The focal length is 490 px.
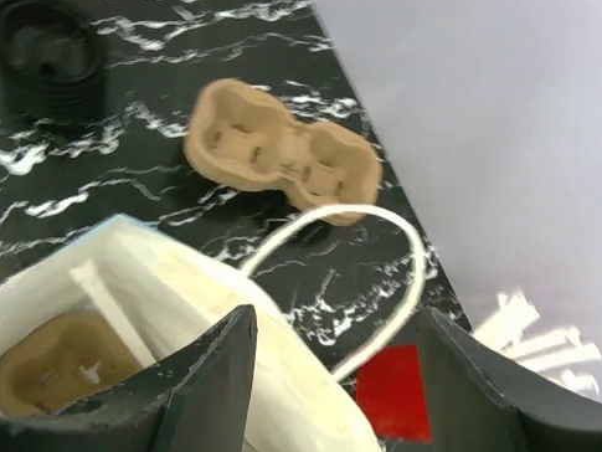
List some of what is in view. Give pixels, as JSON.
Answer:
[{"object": "white handle", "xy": [418, 268]}]

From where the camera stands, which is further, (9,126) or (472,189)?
(472,189)

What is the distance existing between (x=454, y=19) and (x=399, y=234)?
0.266 m

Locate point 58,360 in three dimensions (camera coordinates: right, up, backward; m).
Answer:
(-0.210, -0.118, -0.433)

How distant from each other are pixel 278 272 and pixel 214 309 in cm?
26.9

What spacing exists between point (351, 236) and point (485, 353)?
51.3 cm

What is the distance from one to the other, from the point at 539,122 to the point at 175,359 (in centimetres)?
47.0

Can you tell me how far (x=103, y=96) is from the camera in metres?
0.513

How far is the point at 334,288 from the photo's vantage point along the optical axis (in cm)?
57.9

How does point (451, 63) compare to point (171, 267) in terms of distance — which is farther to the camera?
point (451, 63)

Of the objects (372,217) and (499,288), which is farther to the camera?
(372,217)

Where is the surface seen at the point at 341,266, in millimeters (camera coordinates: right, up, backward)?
(51, -50, -592)

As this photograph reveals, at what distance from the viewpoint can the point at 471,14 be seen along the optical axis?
0.493 meters

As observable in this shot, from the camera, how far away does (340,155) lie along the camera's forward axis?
22.79 inches

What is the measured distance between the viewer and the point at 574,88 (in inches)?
16.95

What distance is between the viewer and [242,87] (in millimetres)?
525

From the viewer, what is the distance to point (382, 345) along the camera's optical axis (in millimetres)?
581

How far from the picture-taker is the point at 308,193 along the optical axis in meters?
0.524
